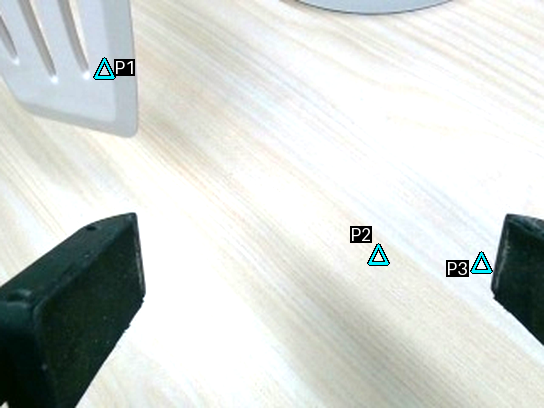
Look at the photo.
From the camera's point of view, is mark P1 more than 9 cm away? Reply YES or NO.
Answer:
YES
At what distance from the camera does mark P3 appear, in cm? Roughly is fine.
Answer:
16
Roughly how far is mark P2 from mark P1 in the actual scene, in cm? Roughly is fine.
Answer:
14
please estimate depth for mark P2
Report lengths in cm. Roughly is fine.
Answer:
17
